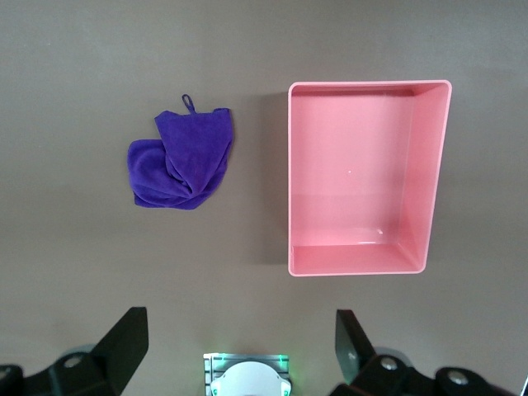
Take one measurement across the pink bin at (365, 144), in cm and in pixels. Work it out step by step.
True span ≈ 25.0 cm
Opposite edges: (289, 178), (437, 178)
Apparent span = 437 − 289 = 148 px
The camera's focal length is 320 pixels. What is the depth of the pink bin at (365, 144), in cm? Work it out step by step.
Distance from the camera = focal length × true span / apparent span = 320 × 25.0 / 148 = 54.1 cm
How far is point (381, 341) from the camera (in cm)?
72.6
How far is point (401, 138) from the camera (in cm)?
58.2
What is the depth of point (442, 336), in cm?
72.2
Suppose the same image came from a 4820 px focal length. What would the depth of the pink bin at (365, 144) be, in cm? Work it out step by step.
Distance from the camera = focal length × true span / apparent span = 4820 × 25.0 / 148 = 814.2 cm
